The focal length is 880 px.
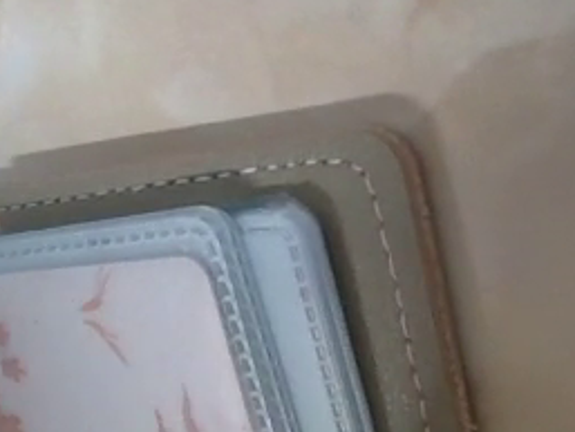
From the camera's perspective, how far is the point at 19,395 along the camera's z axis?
4.42 inches

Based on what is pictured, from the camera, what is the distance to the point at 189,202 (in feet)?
0.320

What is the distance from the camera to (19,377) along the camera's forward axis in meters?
0.111

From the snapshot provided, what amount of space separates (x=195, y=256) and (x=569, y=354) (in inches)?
1.50

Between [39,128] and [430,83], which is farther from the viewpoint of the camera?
[39,128]

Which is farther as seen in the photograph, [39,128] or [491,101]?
[39,128]

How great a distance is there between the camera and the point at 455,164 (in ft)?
0.267

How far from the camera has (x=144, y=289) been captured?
0.096 m

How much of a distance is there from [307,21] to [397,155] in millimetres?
16

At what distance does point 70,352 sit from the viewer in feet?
0.343

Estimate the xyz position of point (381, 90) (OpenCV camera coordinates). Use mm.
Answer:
(9, -12, 84)

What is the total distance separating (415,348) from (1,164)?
0.203 feet

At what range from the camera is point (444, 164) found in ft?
0.269

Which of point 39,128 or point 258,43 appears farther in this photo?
point 39,128

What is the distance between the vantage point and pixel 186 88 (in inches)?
3.84

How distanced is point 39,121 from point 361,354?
0.051 m

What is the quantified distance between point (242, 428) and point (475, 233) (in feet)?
0.107

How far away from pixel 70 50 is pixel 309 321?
0.044m

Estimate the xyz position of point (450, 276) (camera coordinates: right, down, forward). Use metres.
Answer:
(0.016, 0.006, 0.085)

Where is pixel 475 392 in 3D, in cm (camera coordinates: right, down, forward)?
(1.9, 1.8, 8.7)

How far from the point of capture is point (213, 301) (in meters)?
0.091
